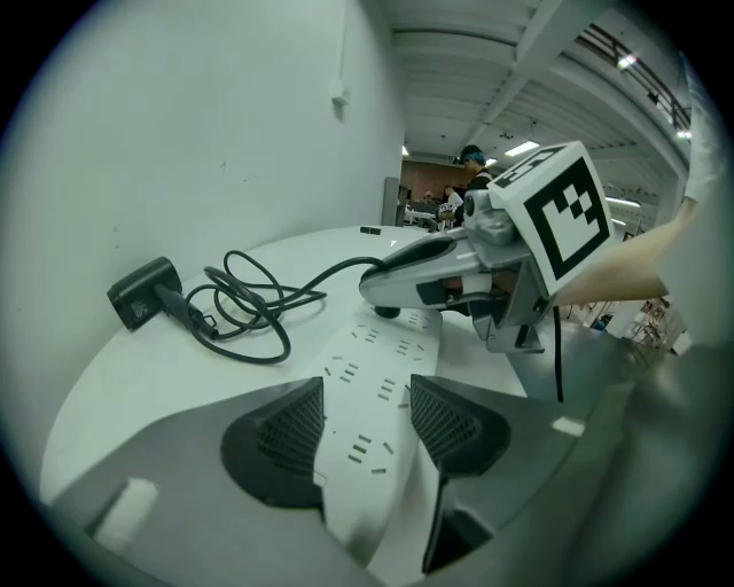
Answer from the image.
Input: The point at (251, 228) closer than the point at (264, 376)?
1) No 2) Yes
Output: 1
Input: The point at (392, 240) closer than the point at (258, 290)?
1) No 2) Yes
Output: 1
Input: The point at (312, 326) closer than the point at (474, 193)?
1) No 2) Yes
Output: 1
